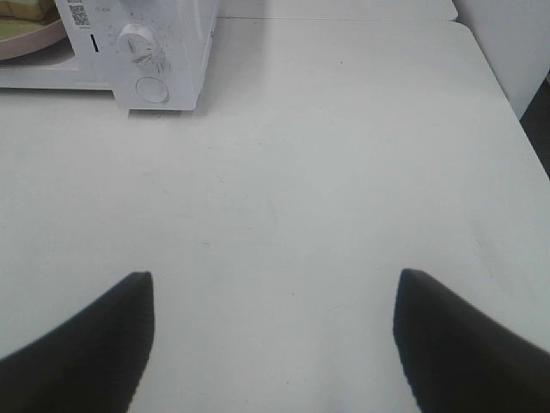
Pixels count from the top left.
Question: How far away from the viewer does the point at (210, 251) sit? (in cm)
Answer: 41.0 cm

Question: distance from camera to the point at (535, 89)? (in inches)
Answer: 21.9 in

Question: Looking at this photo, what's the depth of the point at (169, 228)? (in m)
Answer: 0.427 m

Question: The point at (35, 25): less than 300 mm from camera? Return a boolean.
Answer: false

